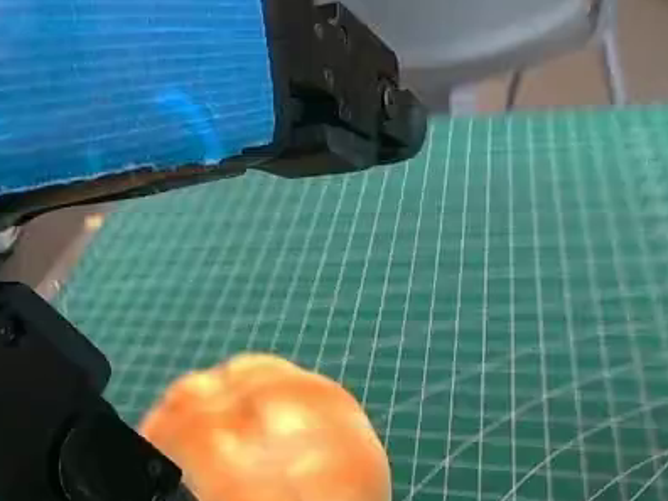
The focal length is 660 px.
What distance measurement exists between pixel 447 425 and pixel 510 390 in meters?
0.025

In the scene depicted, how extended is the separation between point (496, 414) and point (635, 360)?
50mm

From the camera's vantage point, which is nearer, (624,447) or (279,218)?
(624,447)

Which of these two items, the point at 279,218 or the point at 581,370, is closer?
the point at 581,370

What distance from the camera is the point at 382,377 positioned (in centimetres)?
23.6

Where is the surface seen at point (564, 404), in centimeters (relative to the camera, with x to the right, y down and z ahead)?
(7.3, 4.9, 21.7)

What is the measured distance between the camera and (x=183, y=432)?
0.170 meters

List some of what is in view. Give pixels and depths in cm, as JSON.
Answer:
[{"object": "bun", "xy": [265, 498], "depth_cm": 15.4}]

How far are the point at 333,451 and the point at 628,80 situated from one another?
182.5 cm

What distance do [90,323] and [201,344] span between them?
0.189 ft

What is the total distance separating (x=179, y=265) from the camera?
303mm

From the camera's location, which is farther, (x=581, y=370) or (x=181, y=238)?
(x=181, y=238)

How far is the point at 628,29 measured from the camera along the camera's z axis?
1.967 meters

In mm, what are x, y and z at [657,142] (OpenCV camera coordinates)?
(149, -50, 321)

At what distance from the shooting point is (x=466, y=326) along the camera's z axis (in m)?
0.248

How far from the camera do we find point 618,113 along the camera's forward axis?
34.5 cm

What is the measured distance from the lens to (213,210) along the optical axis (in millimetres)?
333

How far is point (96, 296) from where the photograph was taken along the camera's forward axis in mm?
294
